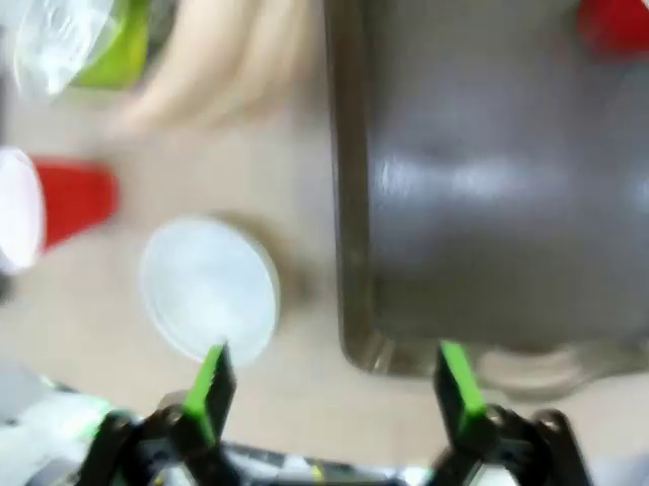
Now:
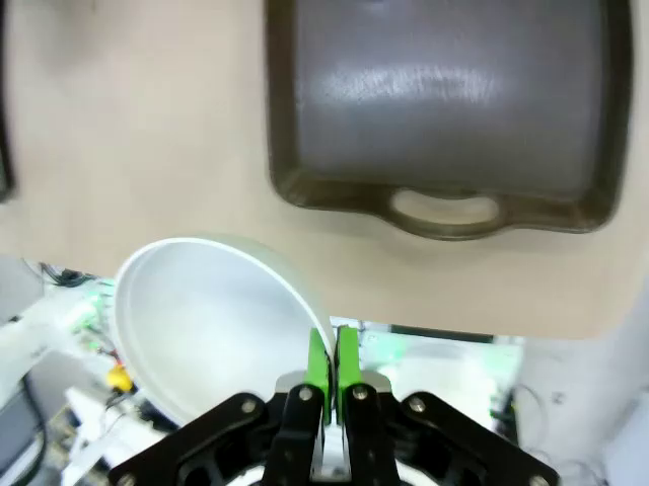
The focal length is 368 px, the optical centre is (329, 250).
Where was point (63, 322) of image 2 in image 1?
[63, 429]
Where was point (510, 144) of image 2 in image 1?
[594, 295]
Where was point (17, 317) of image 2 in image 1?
[15, 421]
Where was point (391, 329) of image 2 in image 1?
hidden
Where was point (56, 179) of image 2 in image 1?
[61, 297]
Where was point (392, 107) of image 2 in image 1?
[483, 265]
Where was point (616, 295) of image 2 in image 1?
out of view
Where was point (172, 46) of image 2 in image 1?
[211, 169]
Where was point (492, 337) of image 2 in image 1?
hidden
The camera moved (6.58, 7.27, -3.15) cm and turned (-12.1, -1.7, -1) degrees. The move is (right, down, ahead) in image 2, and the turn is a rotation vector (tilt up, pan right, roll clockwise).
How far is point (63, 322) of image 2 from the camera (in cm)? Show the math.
Match in image 1: (63, 429)
Lens distortion: too large to triangulate
Depth by eye ~ 64.8 cm
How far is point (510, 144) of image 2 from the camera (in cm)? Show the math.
Match in image 1: (594, 295)
Lens distortion: too large to triangulate
Depth by eye ~ 25.4 cm
